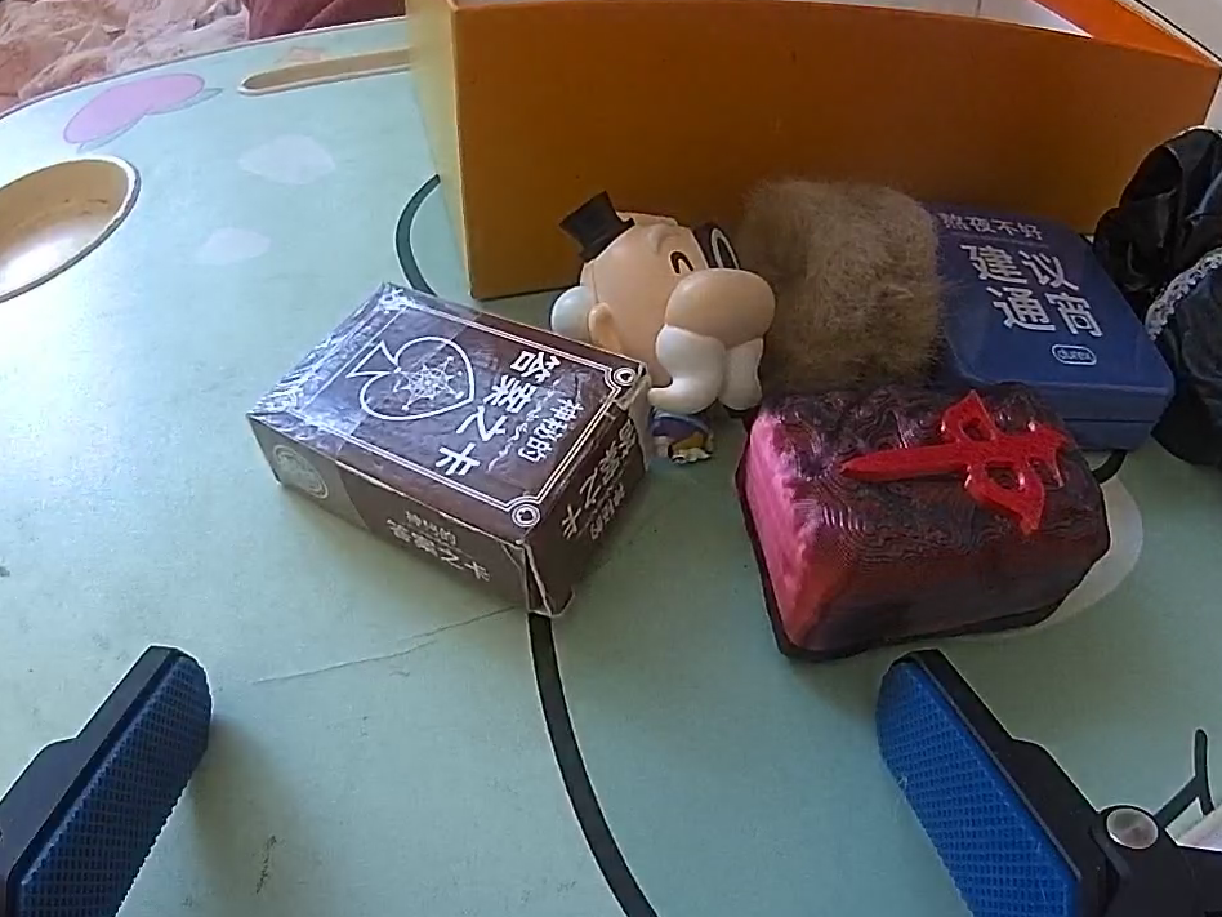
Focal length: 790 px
From the camera's view, would pushing the cartoon figurine on its left side make it slide toward the red mahjong-tile block at (919, 517)?

Yes.

Camera's view: is rightward or leftward the way to push the red mahjong-tile block at (919, 517) so it ends up touching the cartoon figurine?

Leftward.

After rotating the image 180 degrees, would the cartoon figurine be shown lower than the red mahjong-tile block at (919, 517)?

Yes.

With scissors working up from the picture's bottom, which of the brown fur ball or the red mahjong-tile block at (919, 517) do they reach first?

The red mahjong-tile block.

